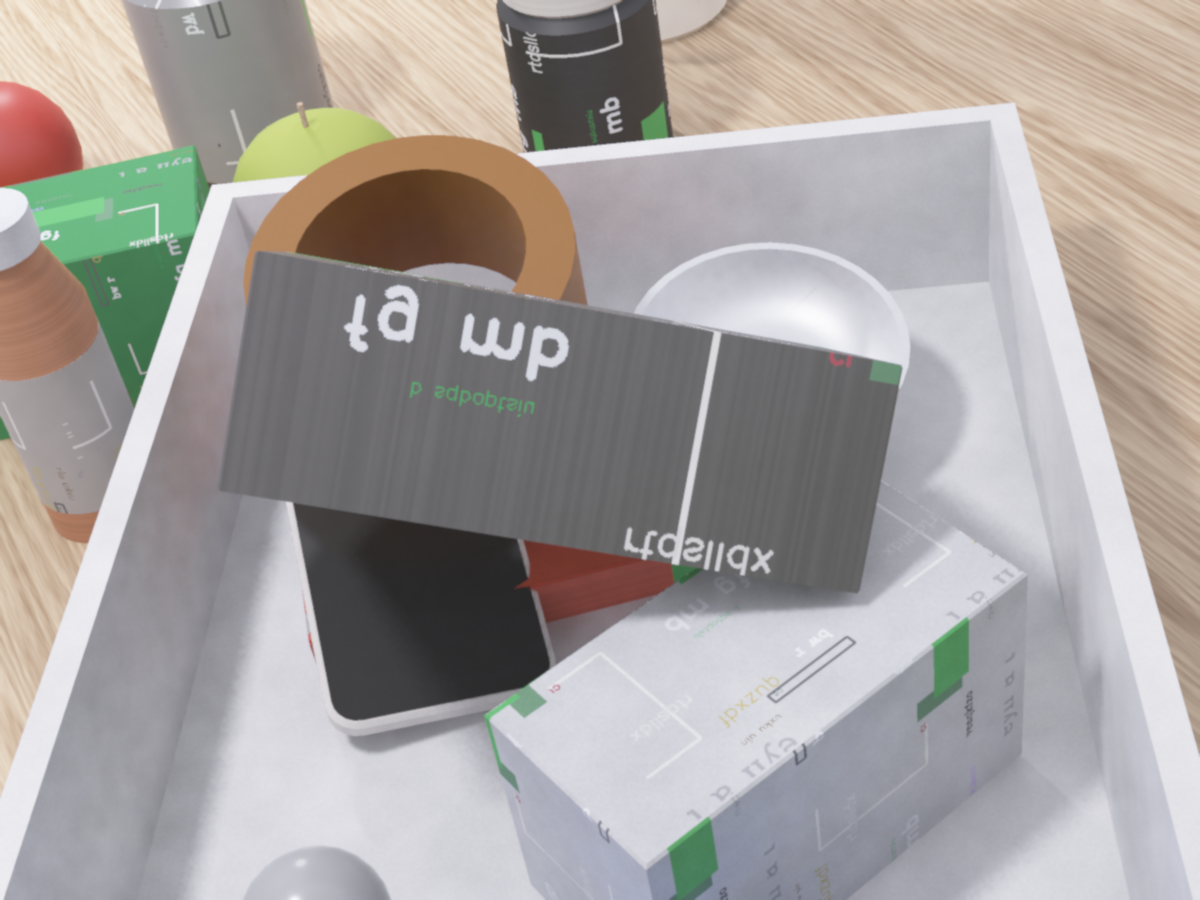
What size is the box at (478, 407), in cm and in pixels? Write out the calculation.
Physical size ≈ 16.6 cm
Edge pixels: (236, 368), (882, 473)
Size in pixels = √((882 − 236)² + (473 − 368)²) = 654 px
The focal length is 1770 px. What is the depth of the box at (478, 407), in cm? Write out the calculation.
Depth = focal length × physical size ÷ size in pixels = 1770 × 16.6 ÷ 654 = 44.9 cm
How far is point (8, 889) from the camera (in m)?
0.437
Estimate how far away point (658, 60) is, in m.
0.745
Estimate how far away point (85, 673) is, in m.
0.493
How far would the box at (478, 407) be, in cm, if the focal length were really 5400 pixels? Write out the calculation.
Depth = focal length × physical size ÷ size in pixels = 5400 × 16.6 ÷ 654 = 137.1 cm
